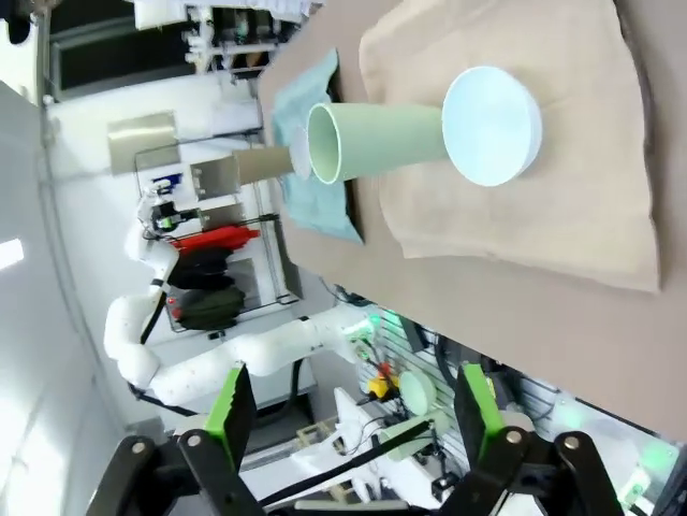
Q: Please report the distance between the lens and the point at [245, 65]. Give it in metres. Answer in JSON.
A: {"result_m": 3.03}
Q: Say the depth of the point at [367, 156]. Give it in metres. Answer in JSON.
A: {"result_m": 0.39}
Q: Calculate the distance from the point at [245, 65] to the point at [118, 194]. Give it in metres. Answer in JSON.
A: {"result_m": 1.95}
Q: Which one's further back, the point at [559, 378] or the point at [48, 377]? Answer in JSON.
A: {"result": "point at [48, 377]"}
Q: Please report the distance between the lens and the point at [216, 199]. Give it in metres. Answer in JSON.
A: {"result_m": 4.13}
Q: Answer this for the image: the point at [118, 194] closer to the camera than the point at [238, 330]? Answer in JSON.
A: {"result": true}
